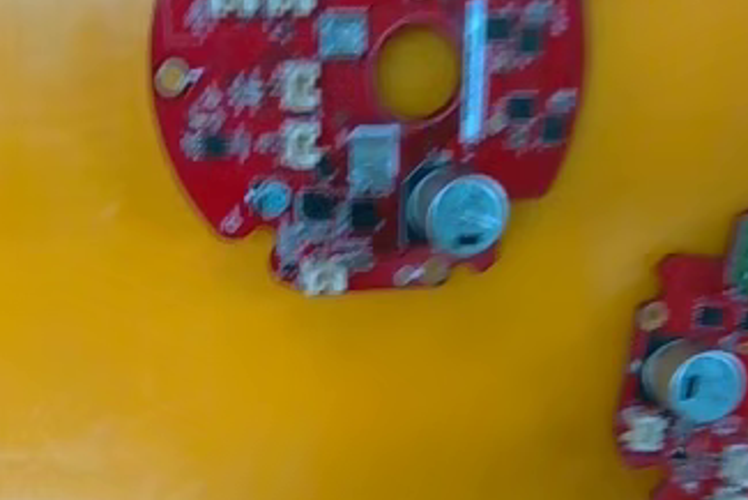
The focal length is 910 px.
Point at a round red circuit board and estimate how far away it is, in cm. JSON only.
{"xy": [265, 56], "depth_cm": 17.6}
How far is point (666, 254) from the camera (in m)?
0.208
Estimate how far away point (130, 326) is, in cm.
21.0
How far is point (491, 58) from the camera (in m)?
0.186
